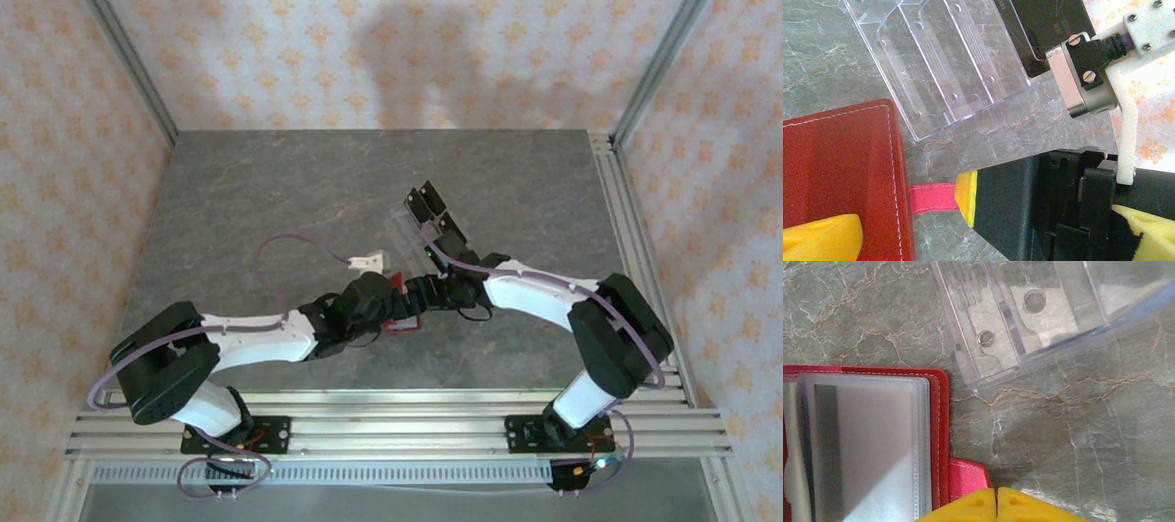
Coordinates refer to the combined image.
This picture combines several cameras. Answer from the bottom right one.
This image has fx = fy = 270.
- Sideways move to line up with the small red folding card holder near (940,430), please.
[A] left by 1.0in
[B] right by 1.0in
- A
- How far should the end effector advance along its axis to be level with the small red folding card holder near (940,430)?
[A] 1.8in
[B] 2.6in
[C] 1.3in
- C
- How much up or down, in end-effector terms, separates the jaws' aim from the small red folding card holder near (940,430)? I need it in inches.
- Up by 0.3in
